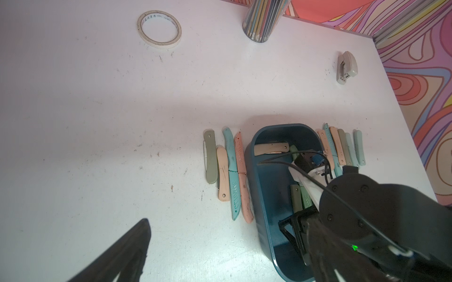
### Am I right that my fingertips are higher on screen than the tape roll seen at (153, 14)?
no

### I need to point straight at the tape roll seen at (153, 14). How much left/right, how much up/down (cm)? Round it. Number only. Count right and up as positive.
[-16, 16]

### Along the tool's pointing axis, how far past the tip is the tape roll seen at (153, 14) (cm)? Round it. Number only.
37

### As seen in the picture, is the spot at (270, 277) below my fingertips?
yes

